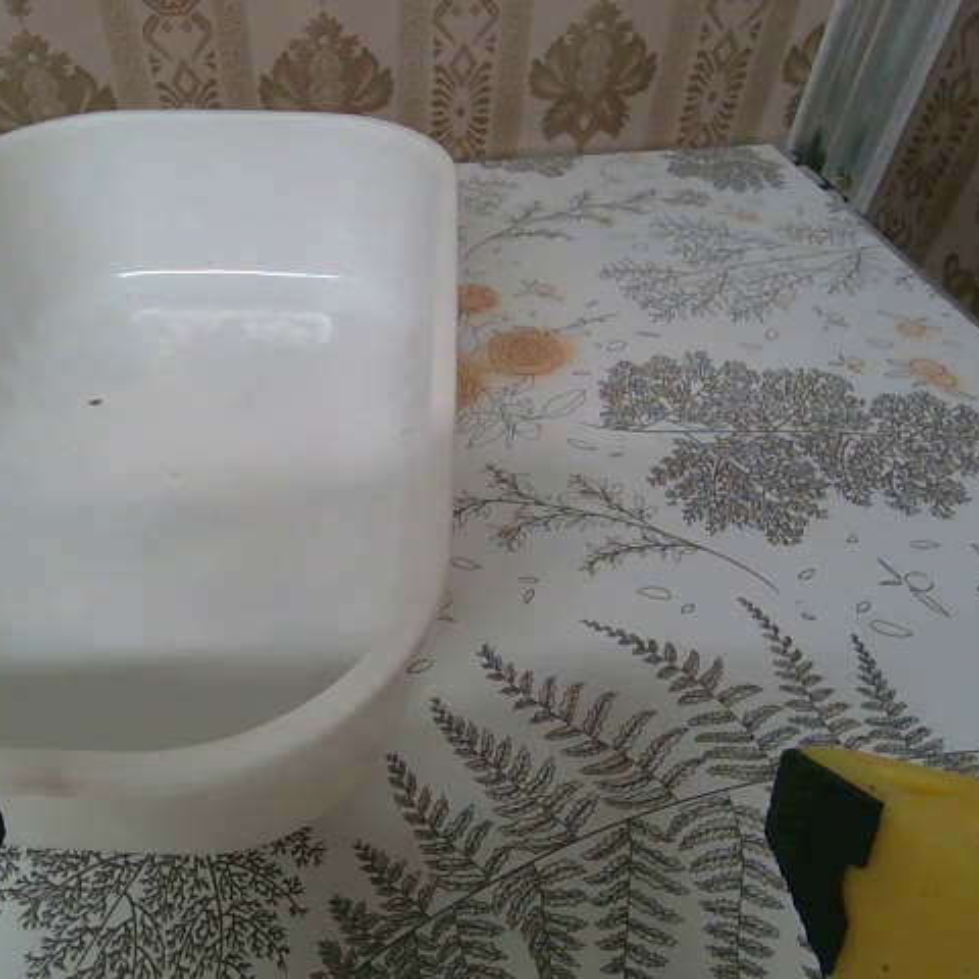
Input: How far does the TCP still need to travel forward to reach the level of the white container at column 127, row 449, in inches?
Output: It's 6.5 inches.
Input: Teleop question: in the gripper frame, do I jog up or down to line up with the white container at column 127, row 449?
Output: It's down.
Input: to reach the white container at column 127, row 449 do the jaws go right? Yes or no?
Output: no
